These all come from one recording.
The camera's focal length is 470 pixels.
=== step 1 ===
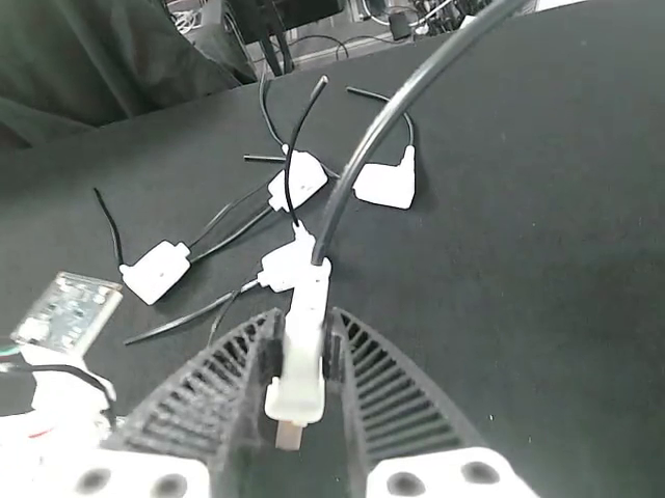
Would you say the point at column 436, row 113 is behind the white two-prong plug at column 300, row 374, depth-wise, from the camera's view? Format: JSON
{"value": true}
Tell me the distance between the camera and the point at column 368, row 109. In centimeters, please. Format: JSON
{"value_cm": 44.0}
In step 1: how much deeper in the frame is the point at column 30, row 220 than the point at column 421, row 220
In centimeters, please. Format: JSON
{"value_cm": 11.4}
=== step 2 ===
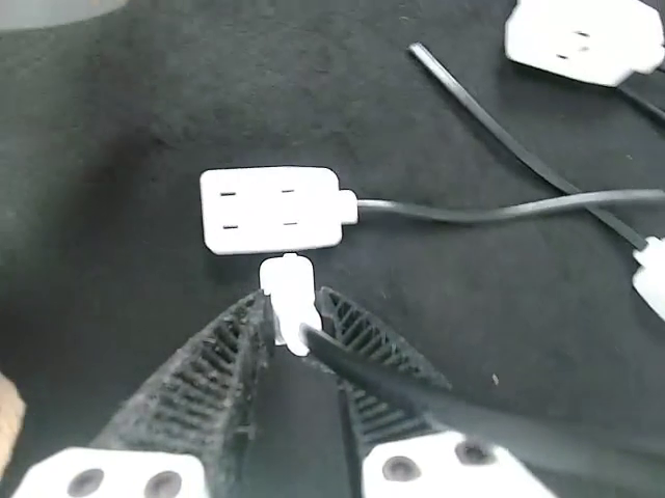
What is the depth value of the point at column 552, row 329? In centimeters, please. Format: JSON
{"value_cm": 20.0}
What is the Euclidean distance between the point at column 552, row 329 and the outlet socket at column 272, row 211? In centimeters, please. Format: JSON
{"value_cm": 12.8}
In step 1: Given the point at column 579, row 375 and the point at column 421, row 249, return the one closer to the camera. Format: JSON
{"value": "point at column 579, row 375"}
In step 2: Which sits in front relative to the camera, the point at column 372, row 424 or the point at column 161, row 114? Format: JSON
{"value": "point at column 372, row 424"}
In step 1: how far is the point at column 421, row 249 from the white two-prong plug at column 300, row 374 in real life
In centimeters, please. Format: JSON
{"value_cm": 25.5}
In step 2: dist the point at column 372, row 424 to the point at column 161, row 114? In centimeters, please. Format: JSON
{"value_cm": 15.4}
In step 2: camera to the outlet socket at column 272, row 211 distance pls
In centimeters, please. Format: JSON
{"value_cm": 17.1}
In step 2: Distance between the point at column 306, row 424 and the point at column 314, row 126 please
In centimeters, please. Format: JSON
{"value_cm": 12.1}
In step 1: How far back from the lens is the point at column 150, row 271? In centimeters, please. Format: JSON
{"value_cm": 40.1}
